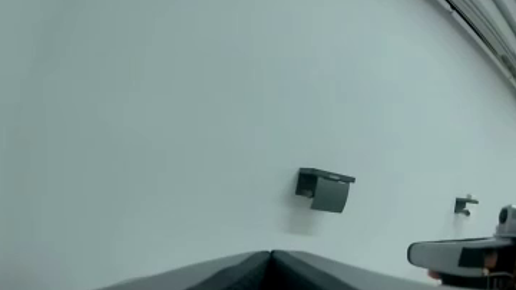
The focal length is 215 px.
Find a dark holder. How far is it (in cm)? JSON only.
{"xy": [324, 188], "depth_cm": 67.1}
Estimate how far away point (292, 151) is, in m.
0.752
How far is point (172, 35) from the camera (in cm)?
65.9
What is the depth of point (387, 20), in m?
0.981
